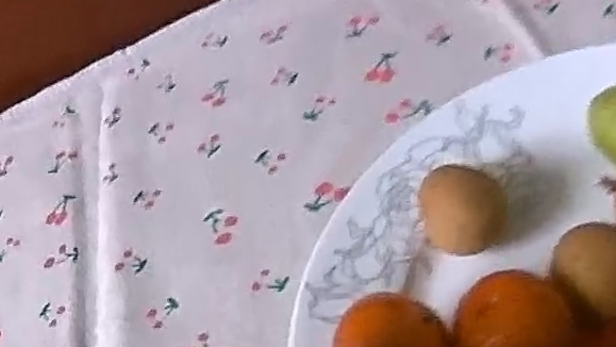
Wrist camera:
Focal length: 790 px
What's the camera's distance to the brown fruit at column 466, row 211? A rough figure will do.
22 cm.
Tell me if the brown fruit at column 466, row 211 would slide into a 4 cm opening without touching the sides. (yes/no)
Yes.
Need depth of the orange at column 388, row 341 from the camera. A rough figure will do.
19 cm.
